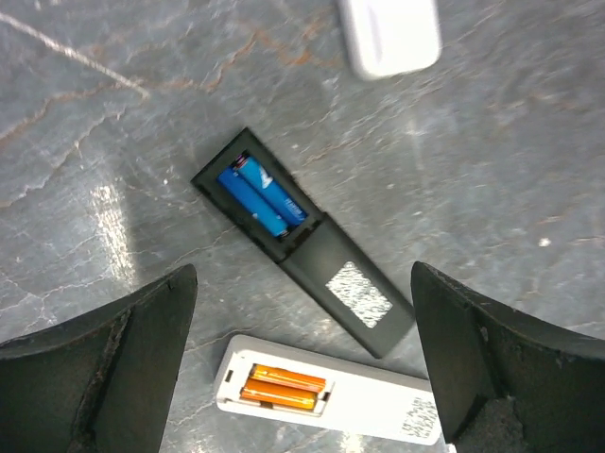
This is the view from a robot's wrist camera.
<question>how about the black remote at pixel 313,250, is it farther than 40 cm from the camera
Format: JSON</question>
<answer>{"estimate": false}</answer>
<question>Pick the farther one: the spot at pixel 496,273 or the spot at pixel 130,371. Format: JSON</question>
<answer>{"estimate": "spot at pixel 496,273"}</answer>
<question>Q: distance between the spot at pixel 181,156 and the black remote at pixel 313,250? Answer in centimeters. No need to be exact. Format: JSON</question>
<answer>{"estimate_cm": 8}</answer>
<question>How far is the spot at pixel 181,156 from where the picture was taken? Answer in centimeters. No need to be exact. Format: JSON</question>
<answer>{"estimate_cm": 18}</answer>
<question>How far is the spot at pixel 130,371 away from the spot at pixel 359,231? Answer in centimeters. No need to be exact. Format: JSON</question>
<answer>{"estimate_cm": 15}</answer>
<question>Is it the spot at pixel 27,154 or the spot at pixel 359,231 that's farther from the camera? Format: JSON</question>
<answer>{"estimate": "spot at pixel 359,231"}</answer>
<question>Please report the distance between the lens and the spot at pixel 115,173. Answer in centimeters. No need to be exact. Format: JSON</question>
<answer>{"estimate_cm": 17}</answer>
